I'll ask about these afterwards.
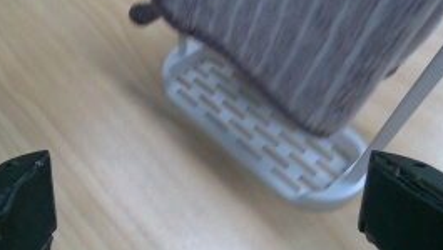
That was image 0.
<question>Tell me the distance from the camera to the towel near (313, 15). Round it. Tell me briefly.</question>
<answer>Somewhere near 0.16m.</answer>
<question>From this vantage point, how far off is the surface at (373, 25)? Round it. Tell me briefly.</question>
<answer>Somewhere near 0.15m.</answer>
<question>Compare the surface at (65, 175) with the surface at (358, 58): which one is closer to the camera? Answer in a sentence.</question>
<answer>Pretty sure it's the surface at (358, 58).</answer>
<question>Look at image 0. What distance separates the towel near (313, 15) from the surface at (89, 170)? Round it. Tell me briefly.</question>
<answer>Looks like 0.17m.</answer>
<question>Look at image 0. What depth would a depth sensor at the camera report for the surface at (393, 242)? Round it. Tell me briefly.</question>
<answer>Approximately 0.08m.</answer>
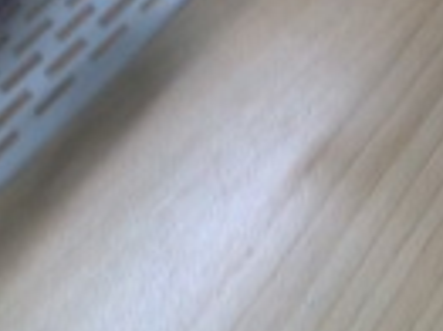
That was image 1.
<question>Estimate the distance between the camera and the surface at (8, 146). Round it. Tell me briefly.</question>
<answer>0.26m, roughly.</answer>
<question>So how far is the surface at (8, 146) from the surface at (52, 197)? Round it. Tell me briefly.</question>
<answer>Roughly 0.03m in a straight line.</answer>
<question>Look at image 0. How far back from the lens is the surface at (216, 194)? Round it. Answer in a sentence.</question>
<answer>The surface at (216, 194) sits about 0.23m away.</answer>
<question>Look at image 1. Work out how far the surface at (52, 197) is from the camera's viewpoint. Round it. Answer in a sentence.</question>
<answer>It's about 0.25m away.</answer>
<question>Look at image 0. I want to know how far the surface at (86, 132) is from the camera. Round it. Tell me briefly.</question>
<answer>0.25m from the camera.</answer>
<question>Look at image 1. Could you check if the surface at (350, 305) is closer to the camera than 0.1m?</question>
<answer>no</answer>
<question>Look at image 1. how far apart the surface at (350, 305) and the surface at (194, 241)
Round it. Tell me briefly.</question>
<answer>About 0.05m.</answer>
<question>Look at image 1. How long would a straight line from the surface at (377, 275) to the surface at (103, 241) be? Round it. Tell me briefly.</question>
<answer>About 0.09m apart.</answer>
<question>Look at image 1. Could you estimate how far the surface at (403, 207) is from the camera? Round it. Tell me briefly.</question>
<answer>0.26m from the camera.</answer>
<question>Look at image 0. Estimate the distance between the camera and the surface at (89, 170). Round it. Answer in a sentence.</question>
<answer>Its depth is about 0.23m.</answer>
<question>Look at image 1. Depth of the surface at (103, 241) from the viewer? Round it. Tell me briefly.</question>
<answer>0.25m or so.</answer>
